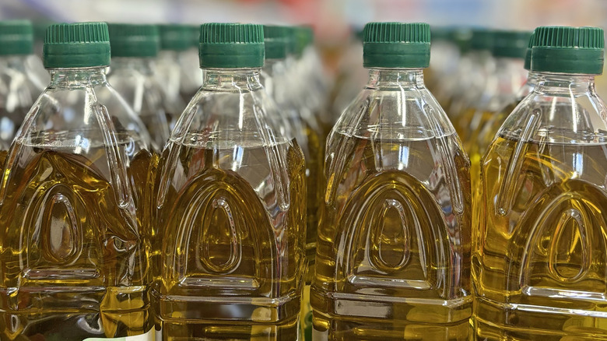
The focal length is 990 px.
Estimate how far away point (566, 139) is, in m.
0.529
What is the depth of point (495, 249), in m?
0.539
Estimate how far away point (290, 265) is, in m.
0.544
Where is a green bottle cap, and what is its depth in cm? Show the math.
Position in the image: (568, 50)
Edge pixels: (532, 50), (602, 50)
Size in pixels = 602 - 532 = 70 px
Actual size ≈ 3.6 cm
Depth = focal length * actual size / size in pixels = 990 * 3.6 / 70 = 50.9 cm
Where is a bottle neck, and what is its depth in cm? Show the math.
Position in the image: (564, 83)
Edge pixels: (537, 82), (594, 84)
Size in pixels = sqrt((594 - 537)^2 + (84 - 82)^2) = 57 px
Actual size ≈ 3.1 cm
Depth = focal length * actual size / size in pixels = 990 * 3.1 / 57 = 53.8 cm
